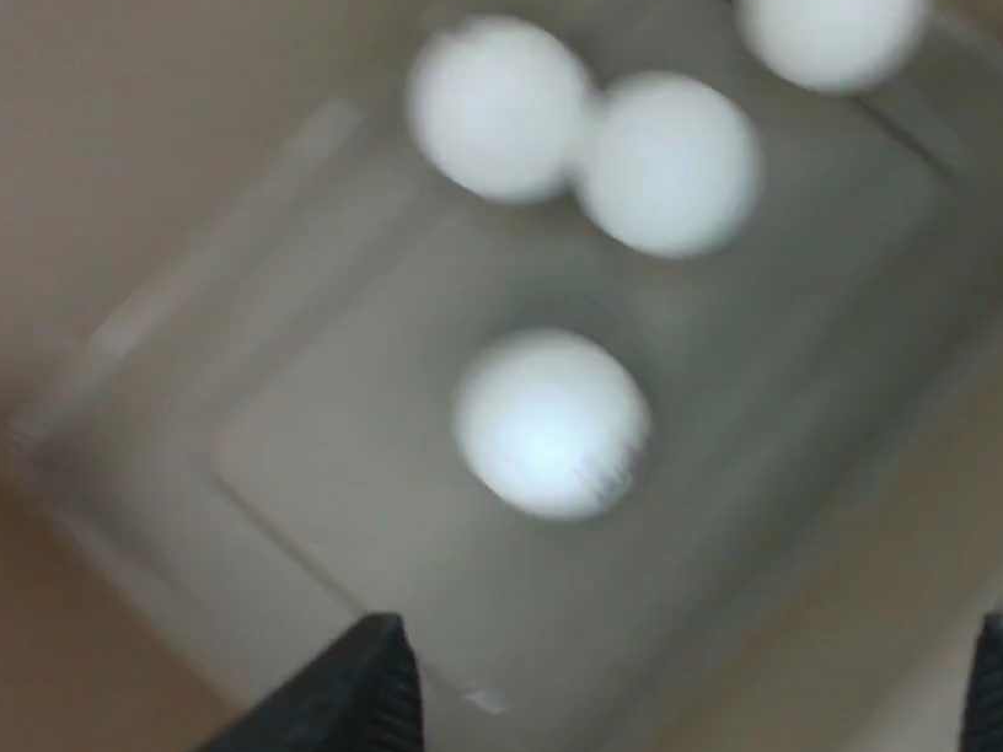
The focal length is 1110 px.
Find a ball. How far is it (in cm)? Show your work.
Position in the image: (500, 81)
Opposite edges: (409, 77), (581, 134)
Size in the image = sqrt((581 - 409)^2 + (134 - 77)^2) = 181 px
Physical size ≈ 4.3 cm
Distance from the camera = focal length * physical size / size in the image = 1110 * 4.3 / 181 = 26.4 cm
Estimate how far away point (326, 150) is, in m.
0.28
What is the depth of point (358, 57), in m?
0.28
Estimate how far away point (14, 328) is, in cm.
25.9
